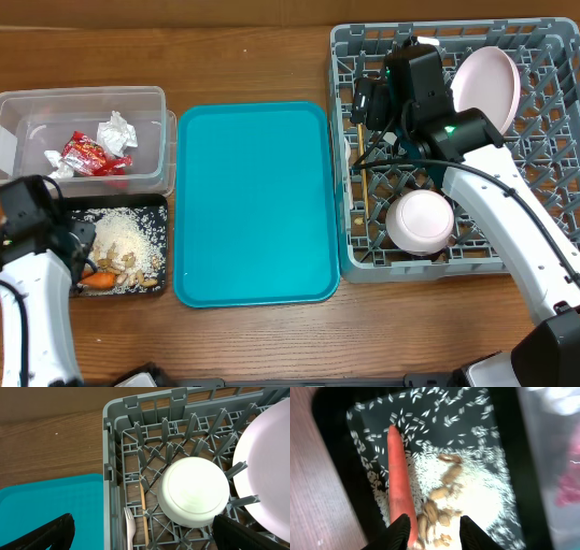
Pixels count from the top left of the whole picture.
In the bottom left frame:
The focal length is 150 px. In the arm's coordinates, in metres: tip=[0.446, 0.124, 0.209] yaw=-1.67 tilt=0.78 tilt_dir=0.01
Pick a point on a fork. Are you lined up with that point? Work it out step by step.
Fork: pixel (130, 527)
Spot straight below the gripper: (155, 521)
Offset right in the image ≈ -0.044 m
Offset up in the image ≈ -0.010 m
Image right, in the arm's axes = (cos(yaw), sin(yaw)) = (cos(-1.67), sin(-1.67)) = (-0.099, -0.995)
Image up, in the arm's axes = (-sin(yaw), cos(yaw)) = (0.995, -0.099)
Move = offset right × image right + offset up × image up = -0.044 × (-0.099, -0.995) + (-0.010) × (0.995, -0.099) = (-0.006, 0.045) m
New position = tip + move = (0.446, 0.124) + (-0.006, 0.045) = (0.440, 0.169) m
Distance to move = √((-0.006)² + 0.045²) = 0.045 m
Lined up (within 0.02 m)? 0.045 ≥ 0.02, so no
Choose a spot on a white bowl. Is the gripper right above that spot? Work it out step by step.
White bowl: pixel (195, 493)
Spot straight below the gripper: (155, 521)
Offset right in the image ≈ 0.062 m
Offset up in the image ≈ 0.038 m
Image right, in the arm's axes = (cos(yaw), sin(yaw)) = (cos(-1.67), sin(-1.67)) = (-0.099, -0.995)
Image up, in the arm's axes = (-sin(yaw), cos(yaw)) = (0.995, -0.099)
Move = offset right × image right + offset up × image up = 0.062 × (-0.099, -0.995) + 0.038 × (0.995, -0.099) = (0.032, -0.065) m
New position = tip + move = (0.446, 0.124) + (0.032, -0.065) = (0.478, 0.059) m
Distance to move = √(0.032² + (-0.065)²) = 0.072 m
Lined up (within 0.02 m)? 0.072 ≥ 0.02, so no
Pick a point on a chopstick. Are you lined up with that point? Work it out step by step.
Chopstick: pixel (144, 513)
Spot straight below the gripper: (155, 521)
Offset right in the image ≈ -0.020 m
Offset up in the image ≈ 0.014 m
Image right, in the arm's axes = (cos(yaw), sin(yaw)) = (cos(-1.67), sin(-1.67)) = (-0.099, -0.995)
Image up, in the arm's axes = (-sin(yaw), cos(yaw)) = (0.995, -0.099)
Move = offset right × image right + offset up × image up = -0.020 × (-0.099, -0.995) + 0.014 × (0.995, -0.099) = (0.016, 0.019) m
New position = tip + move = (0.446, 0.124) + (0.016, 0.019) = (0.462, 0.143) m
Distance to move = √(0.016² + 0.019²) = 0.025 m
Lined up (within 0.02 m)? 0.025 ≥ 0.02, so no
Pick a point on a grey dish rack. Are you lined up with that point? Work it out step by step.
Grey dish rack: pixel (109, 441)
Spot straight below the gripper: (155, 521)
Offset right in the image ≈ -0.078 m
Offset up in the image ≈ 0.138 m
Image right, in the arm's axes = (cos(yaw), sin(yaw)) = (cos(-1.67), sin(-1.67)) = (-0.099, -0.995)
Image up, in the arm's axes = (-sin(yaw), cos(yaw)) = (0.995, -0.099)
Move = offset right × image right + offset up × image up = -0.078 × (-0.099, -0.995) + 0.138 × (0.995, -0.099) = (0.145, 0.064) m
New position = tip + move = (0.446, 0.124) + (0.145, 0.064) = (0.591, 0.188) m
Distance to move = √(0.145² + 0.064²) = 0.158 m
Lined up (within 0.02 m)? 0.158 ≥ 0.02, so no
